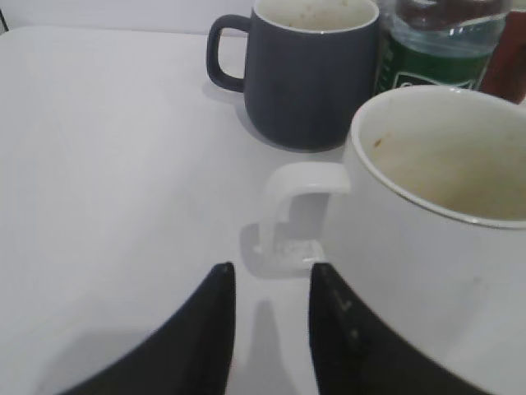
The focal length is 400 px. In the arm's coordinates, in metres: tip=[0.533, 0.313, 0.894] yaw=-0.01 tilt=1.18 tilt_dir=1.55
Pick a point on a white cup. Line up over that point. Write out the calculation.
White cup: pixel (436, 238)
Where the gripper would land: (264, 381)
Error right in the picture ≈ 0.052 m
Error up in the picture ≈ 0.016 m
Picture right, in the arm's axes = (cos(yaw), sin(yaw)) = (cos(-0.01), sin(-0.01)) = (1.000, -0.010)
Picture up, in the arm's axes = (-sin(yaw), cos(yaw)) = (0.010, 1.000)
Move = error right × picture right + error up × picture up = 0.052 × (1.000, -0.010) + 0.016 × (0.010, 1.000) = (0.052, 0.015) m
Target = tip + move = (0.533, 0.313) + (0.052, 0.015) = (0.585, 0.328) m
Length of the move = √(0.052² + 0.015²) = 0.054 m
Lined up before the move (within 0.02 m)? 0.054 ≥ 0.02, so no
